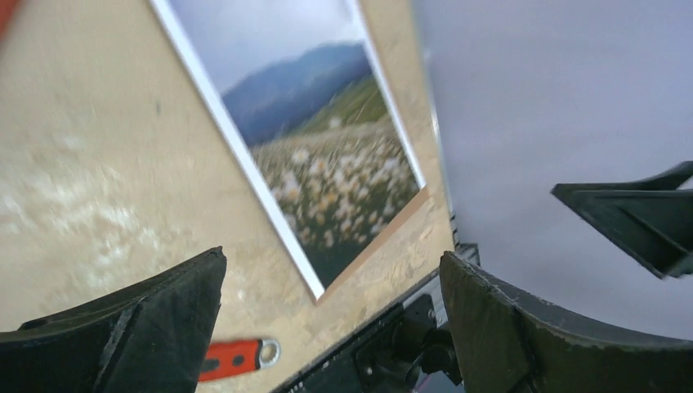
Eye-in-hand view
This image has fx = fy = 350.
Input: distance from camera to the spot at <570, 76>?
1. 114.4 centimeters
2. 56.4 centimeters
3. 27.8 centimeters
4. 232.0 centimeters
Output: 2. 56.4 centimeters
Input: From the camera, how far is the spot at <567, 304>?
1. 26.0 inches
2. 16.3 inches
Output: 1. 26.0 inches
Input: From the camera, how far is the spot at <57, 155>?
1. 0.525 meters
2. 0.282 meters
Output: 2. 0.282 meters
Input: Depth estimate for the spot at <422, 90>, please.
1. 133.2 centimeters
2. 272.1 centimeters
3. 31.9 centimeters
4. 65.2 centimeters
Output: 4. 65.2 centimeters
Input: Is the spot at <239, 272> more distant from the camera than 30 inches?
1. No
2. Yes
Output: 1. No
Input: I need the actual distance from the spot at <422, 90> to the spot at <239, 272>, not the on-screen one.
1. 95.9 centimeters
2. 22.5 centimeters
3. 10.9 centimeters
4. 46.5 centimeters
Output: 4. 46.5 centimeters
